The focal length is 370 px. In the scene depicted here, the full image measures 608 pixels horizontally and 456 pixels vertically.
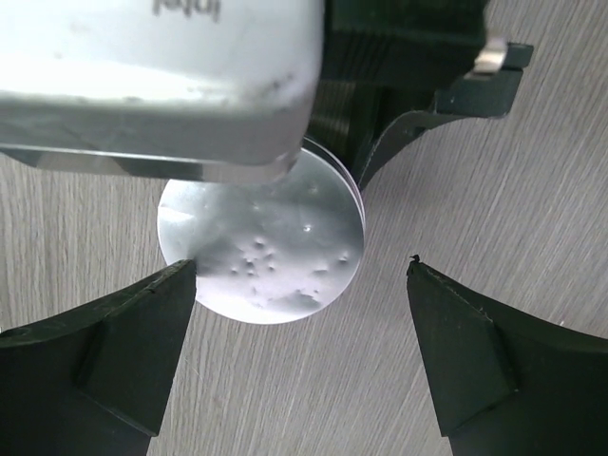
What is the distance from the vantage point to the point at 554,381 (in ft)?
0.202

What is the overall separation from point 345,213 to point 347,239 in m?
0.011

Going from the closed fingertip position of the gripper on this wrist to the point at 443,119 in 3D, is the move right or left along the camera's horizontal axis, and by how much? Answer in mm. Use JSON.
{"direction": "right", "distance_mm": 46}

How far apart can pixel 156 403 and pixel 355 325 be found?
15.8 cm

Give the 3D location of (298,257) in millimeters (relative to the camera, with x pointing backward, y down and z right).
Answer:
(-149, 12, -3)

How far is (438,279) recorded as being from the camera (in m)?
0.120

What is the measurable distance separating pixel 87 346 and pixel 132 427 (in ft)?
0.115

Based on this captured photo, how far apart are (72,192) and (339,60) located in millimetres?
213

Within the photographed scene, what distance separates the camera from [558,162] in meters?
0.212

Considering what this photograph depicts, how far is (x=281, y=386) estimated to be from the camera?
0.269m

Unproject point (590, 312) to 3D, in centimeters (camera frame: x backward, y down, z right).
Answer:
(-25.7, 5.9, 19.9)

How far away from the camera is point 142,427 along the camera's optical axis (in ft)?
0.342

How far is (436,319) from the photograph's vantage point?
4.54 inches

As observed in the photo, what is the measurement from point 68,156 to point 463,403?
103 millimetres

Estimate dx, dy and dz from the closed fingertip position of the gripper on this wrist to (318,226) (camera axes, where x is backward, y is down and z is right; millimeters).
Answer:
(4, -18, 8)

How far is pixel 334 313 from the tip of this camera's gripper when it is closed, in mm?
106

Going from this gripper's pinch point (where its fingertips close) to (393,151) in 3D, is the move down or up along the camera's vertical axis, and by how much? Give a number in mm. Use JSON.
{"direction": "up", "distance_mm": 48}

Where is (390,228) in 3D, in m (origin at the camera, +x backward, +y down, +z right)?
(-0.223, 0.000, 0.051)

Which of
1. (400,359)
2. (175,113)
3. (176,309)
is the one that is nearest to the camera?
(175,113)

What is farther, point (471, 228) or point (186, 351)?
point (186, 351)

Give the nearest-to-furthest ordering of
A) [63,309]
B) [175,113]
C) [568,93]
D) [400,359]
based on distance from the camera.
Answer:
[175,113], [568,93], [63,309], [400,359]

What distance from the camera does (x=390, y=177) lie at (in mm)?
211

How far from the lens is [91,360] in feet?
0.259

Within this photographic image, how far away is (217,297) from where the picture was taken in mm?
154

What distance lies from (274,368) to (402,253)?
0.397ft

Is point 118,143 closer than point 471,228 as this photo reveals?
Yes

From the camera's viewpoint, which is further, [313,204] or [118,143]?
[313,204]
